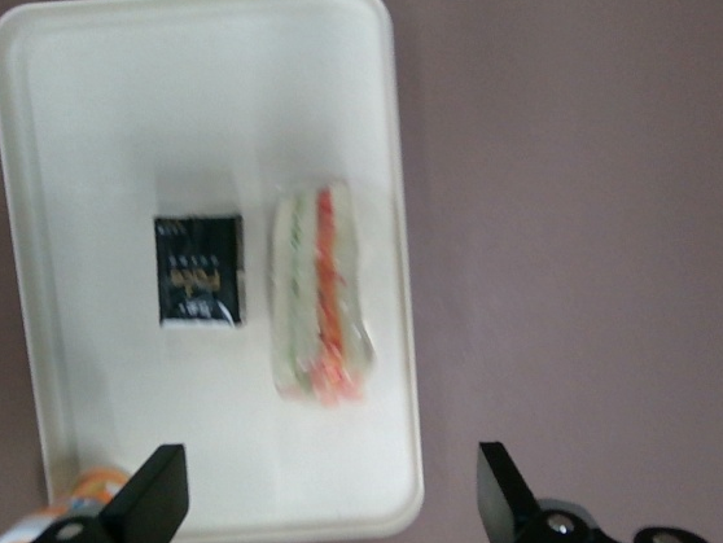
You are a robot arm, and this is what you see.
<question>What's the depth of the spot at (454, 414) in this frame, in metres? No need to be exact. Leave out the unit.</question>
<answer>0.36</answer>
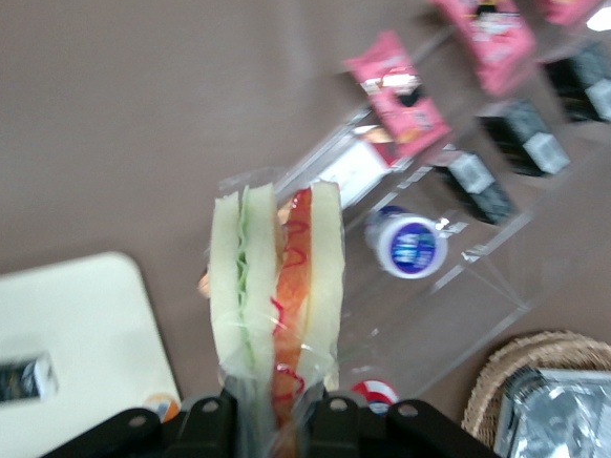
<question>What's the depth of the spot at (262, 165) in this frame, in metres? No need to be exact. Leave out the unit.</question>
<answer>0.50</answer>
